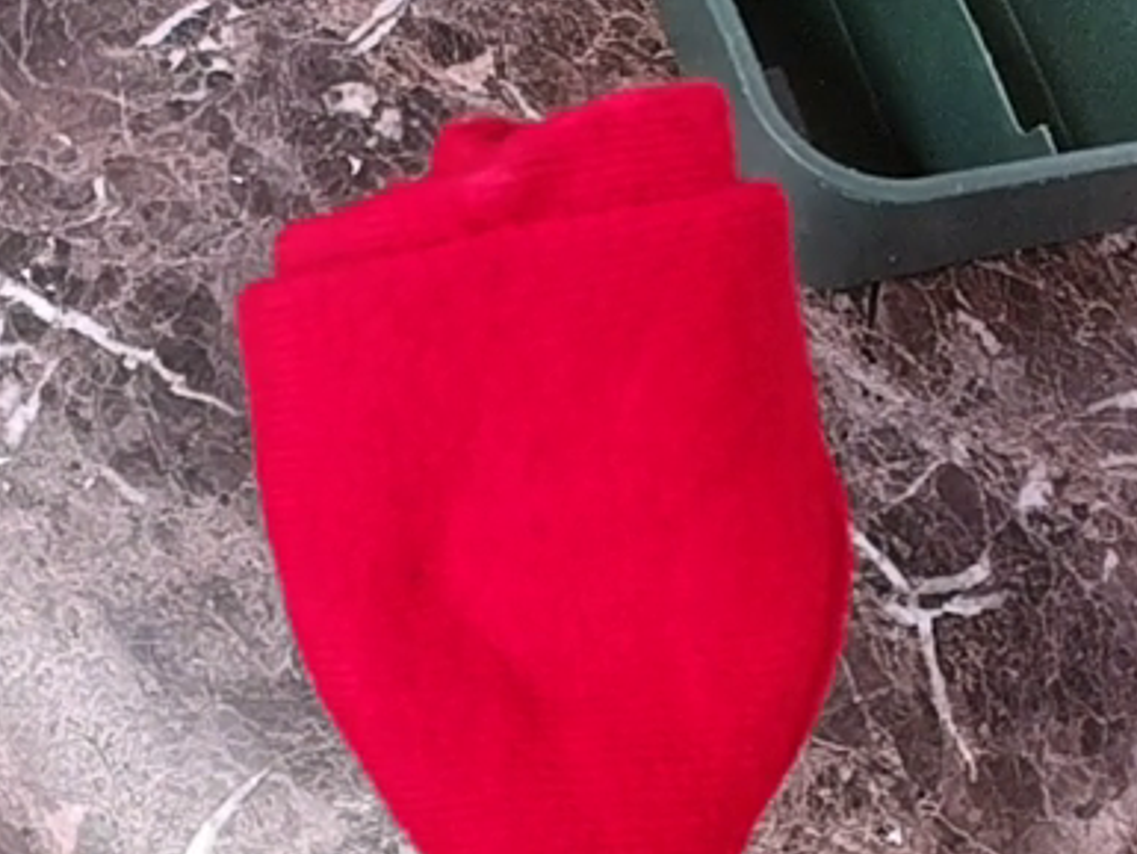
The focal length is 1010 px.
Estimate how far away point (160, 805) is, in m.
0.25
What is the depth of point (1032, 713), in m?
0.25
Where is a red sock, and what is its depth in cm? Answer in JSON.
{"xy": [550, 489], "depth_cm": 5.7}
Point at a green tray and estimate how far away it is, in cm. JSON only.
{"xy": [1002, 16], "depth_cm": 27.2}
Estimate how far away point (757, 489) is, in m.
0.06
